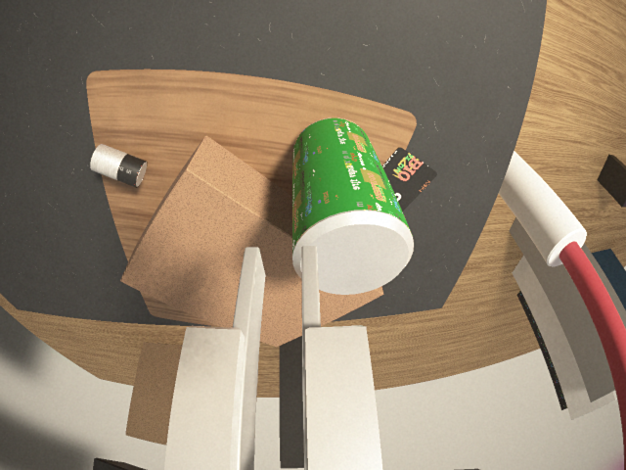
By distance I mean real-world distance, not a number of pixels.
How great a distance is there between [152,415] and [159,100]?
111.45 inches

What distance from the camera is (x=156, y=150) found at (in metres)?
0.218

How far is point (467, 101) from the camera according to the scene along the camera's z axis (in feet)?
0.656

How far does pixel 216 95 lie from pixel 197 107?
1.9 cm

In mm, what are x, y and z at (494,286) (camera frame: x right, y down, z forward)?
(1529, 433, 2026)

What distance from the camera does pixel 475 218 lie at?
0.300m

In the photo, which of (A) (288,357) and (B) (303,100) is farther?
(A) (288,357)

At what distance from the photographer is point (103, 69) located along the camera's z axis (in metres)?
0.158

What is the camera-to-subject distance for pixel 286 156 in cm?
23.4

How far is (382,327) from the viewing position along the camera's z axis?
233.2cm

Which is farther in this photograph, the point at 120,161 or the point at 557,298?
the point at 557,298

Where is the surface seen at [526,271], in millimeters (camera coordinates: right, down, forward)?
(1620, 278, 1712)

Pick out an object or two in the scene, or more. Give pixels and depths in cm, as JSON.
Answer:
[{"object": "card", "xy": [407, 176], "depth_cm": 25.3}, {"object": "box", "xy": [213, 244], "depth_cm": 22.8}, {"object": "can", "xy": [346, 210], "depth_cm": 12.8}, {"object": "battery", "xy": [118, 165], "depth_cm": 19.9}]

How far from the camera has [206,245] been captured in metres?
0.228

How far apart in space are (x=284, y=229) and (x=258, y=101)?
0.338 ft

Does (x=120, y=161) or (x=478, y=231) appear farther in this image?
(x=478, y=231)

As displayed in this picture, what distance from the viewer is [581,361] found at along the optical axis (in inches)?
33.27

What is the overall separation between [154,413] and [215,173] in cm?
280.2
